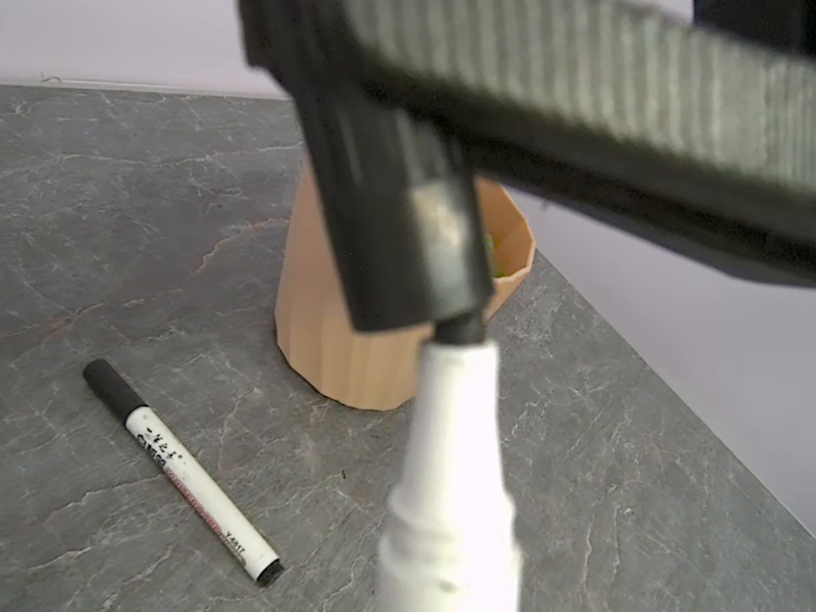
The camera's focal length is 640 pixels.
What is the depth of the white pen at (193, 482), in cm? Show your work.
Actual size ≈ 13.7 cm
Endpoints: (91, 362), (275, 578)
Size in the image = √((275 − 91)² + (578 − 362)²) = 284 px
Distance = focal length × actual size / size in the image = 640 × 13.7 / 284 = 30.9 cm
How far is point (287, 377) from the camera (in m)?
0.385
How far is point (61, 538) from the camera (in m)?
0.269
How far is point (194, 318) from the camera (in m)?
0.382
